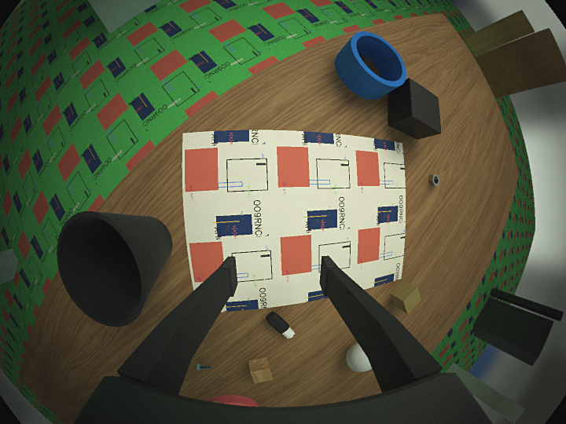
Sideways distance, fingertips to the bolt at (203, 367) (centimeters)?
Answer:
left by 10.5 cm
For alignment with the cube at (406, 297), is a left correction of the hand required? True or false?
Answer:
false
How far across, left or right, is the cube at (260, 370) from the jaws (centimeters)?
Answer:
left by 2.5 cm
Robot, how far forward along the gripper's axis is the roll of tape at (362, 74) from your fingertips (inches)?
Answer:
approximately 3.2 in
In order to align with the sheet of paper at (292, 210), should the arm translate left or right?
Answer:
right
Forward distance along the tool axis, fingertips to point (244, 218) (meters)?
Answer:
approximately 0.070 m
